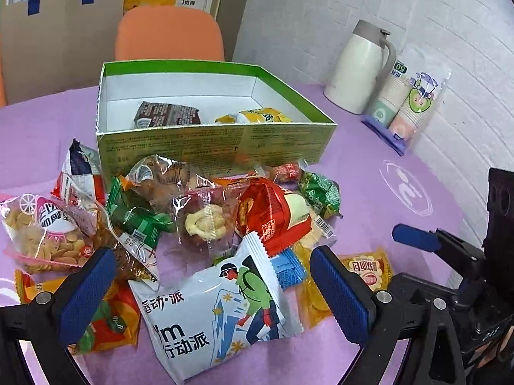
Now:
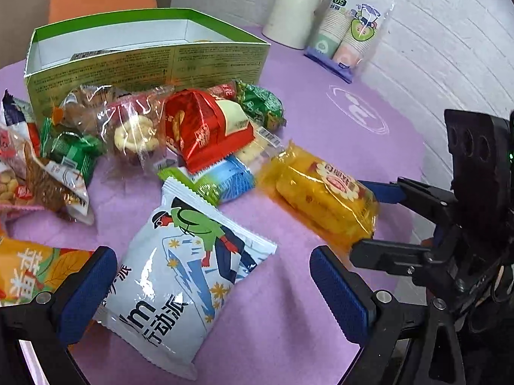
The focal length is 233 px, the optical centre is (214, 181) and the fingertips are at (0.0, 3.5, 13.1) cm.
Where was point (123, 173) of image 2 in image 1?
[187, 252]
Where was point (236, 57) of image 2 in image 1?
[304, 137]
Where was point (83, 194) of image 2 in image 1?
[155, 272]
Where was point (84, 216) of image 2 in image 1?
[153, 290]
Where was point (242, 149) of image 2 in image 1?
[299, 240]
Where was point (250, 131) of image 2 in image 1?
[308, 222]
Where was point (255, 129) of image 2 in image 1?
[313, 218]
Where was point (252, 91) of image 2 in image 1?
[316, 181]
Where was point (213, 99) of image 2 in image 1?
[282, 193]
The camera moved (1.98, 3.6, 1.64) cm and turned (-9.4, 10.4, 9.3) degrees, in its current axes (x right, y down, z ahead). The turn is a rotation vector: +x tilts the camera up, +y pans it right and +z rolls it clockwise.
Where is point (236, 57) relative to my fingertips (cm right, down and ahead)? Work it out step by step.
Match in image 1: (304, 137)
Lens distortion: too large to triangulate
Depth: about 24.3 cm
Right of the camera: about 2.7 cm
Down from the camera: about -14.4 cm
From the fingertips = (right, down, depth) - fingertips = (2.7, -14.4, 24.3) - (0.0, 3.5, 13.1) = (2.7, -17.9, 11.2) cm
Between the fingers? no
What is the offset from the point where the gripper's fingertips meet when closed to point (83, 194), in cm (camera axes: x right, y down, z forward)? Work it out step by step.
Match in image 1: (155, 272)
Lens distortion: too large to triangulate
Depth: about 11.7 cm
Right of the camera: about -7.4 cm
Down from the camera: about 0.8 cm
From the fingertips = (right, down, depth) - fingertips = (-7.4, 0.8, 11.7) - (0.0, 3.5, 13.1) = (-7.4, -2.7, -1.4) cm
Between the fingers? no
